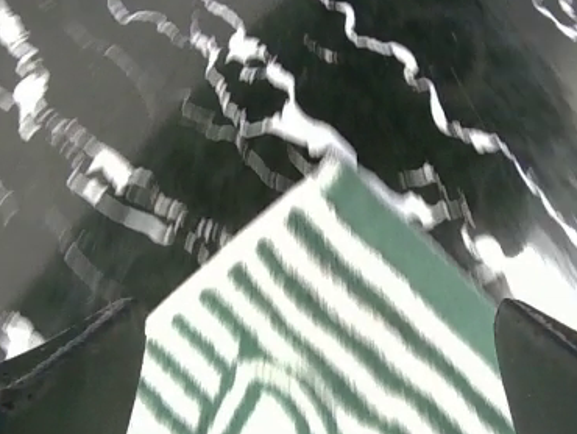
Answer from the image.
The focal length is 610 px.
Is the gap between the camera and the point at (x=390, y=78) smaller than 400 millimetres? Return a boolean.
true
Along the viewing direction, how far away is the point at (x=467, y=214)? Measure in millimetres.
203 millimetres
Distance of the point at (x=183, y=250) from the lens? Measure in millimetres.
229 millimetres
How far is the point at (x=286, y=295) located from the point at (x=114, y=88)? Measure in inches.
3.7 inches
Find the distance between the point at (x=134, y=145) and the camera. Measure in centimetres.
22.3 centimetres
